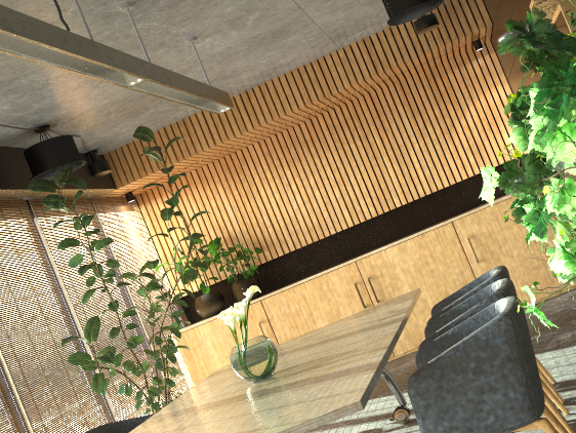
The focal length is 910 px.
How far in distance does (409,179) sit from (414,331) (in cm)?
189

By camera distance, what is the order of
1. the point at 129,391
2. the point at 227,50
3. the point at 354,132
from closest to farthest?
the point at 227,50 < the point at 129,391 < the point at 354,132

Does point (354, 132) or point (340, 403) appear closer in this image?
point (340, 403)

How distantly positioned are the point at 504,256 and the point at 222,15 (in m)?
4.79

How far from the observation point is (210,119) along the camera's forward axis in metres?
10.4

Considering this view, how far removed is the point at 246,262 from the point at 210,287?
868mm

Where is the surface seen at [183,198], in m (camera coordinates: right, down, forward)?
(-1.31, -0.23, 11.67)

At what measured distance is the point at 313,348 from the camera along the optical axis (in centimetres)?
607

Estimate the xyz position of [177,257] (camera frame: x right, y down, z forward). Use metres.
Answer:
(-1.40, 0.52, 11.72)

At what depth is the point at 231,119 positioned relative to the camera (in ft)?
33.9

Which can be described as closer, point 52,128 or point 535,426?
point 535,426

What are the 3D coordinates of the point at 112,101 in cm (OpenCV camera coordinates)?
(-159, -105, 841)

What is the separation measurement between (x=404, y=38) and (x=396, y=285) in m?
2.84

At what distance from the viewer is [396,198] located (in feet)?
36.5

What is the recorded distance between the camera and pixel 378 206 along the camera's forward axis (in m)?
11.2

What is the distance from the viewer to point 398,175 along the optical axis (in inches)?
438

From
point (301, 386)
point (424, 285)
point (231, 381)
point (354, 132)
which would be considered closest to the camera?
point (301, 386)

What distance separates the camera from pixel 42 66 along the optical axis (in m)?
6.66

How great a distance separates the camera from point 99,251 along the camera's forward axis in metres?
10.1

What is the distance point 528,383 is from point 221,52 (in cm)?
501

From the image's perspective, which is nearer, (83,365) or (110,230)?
(83,365)

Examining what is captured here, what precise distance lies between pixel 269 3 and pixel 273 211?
14.7ft

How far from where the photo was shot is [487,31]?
32.9 ft
